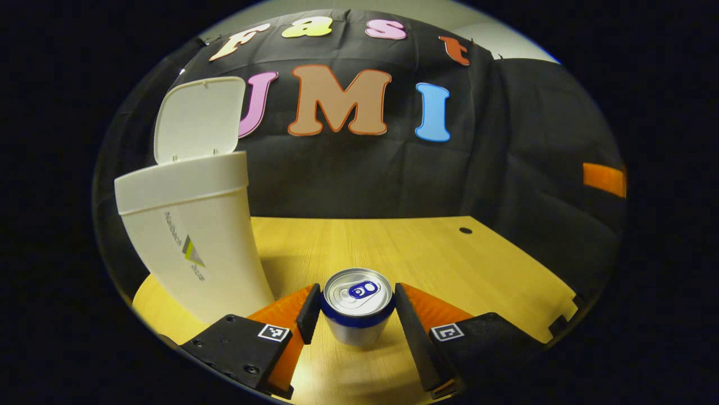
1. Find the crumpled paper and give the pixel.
Not in the image.
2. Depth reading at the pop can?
10.7 centimeters.
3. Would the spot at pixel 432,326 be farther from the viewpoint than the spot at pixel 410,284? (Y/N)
N.
